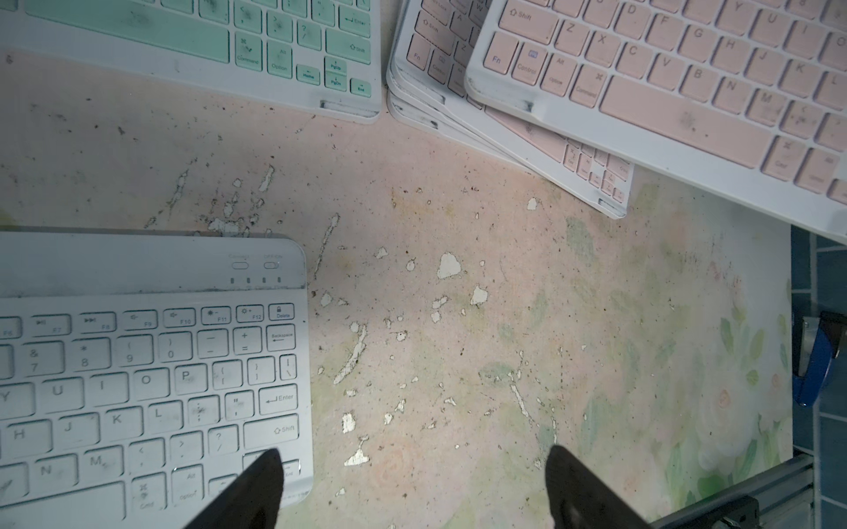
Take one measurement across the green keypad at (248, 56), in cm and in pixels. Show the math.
Real span ≈ 1.9 cm
Opposite edges: (248, 34), (248, 68)
Apparent span = 68 - 34 = 34 px
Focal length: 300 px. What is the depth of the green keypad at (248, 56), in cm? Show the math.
Distance from the camera = focal length · real span / apparent span = 300 · 1.9 / 34 = 16.8 cm
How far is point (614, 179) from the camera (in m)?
0.27
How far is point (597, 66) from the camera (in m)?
0.17
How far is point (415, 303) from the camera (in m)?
0.21
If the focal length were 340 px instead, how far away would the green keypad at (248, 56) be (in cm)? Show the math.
Distance from the camera = focal length · real span / apparent span = 340 · 1.9 / 34 = 19.0 cm
